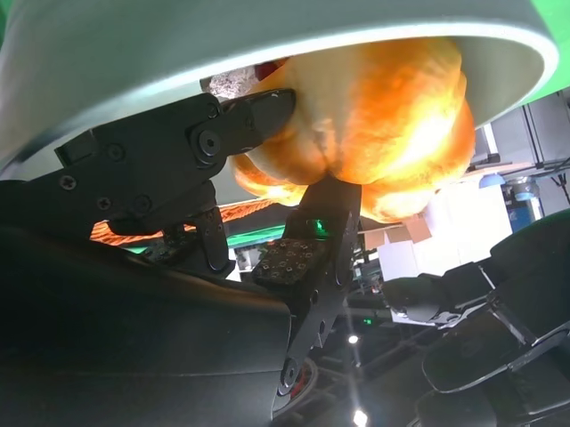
(1) Tell me which of the spot at (415, 329) and the spot at (363, 277) is more distant from the lens.
Solution: It's the spot at (363, 277).
(2) What's the camera depth reading for the spot at (432, 336)? Round it.
Solution: 4.4 m.
(3) Give me the depth of the spot at (336, 382). Round it.
Solution: Around 4.1 m.
(4) Which is closer: the spot at (395, 261), the spot at (484, 225)?
Solution: Going with the spot at (484, 225).
(5) Depth reading at the spot at (363, 308)? Round it.
Solution: 5.5 m or so.
(6) Let me check the distance from the spot at (432, 336) to the spot at (415, 329). Round it.
Solution: About 0.3 m.
